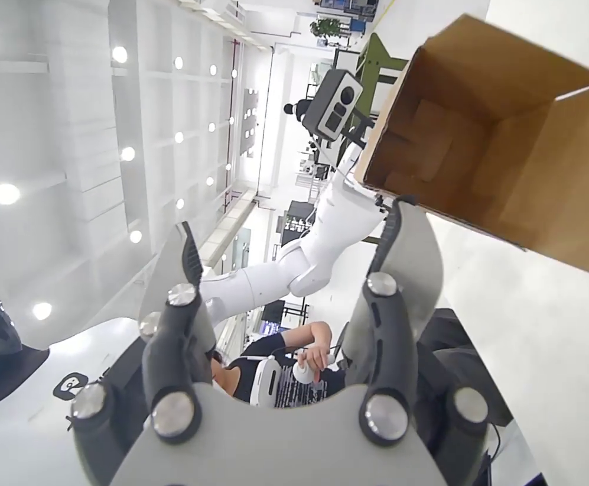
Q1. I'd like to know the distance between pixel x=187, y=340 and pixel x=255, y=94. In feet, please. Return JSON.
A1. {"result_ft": 23}

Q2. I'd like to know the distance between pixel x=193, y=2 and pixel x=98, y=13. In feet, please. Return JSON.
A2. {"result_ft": 5}

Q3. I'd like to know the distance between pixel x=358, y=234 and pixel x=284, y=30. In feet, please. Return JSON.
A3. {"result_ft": 21}

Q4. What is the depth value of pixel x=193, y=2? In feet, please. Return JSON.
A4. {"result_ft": 13}

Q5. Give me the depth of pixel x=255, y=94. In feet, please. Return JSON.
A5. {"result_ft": 20}

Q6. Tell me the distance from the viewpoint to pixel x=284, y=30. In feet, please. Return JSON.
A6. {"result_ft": 17}

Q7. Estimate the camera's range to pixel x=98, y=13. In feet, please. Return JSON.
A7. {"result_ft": 11}

